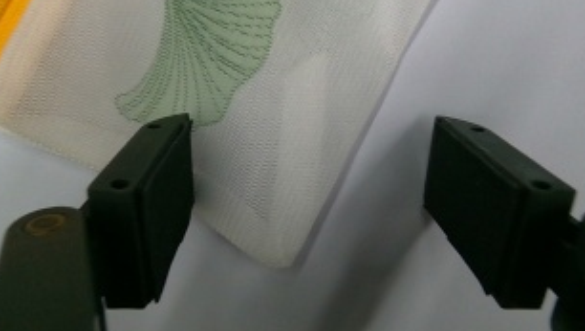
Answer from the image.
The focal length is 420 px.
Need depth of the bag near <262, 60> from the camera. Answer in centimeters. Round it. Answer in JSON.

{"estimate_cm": 10}

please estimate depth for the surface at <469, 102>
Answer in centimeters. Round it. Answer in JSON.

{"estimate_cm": 10}

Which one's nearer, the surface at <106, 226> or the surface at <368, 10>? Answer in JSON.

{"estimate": "surface at <106, 226>"}

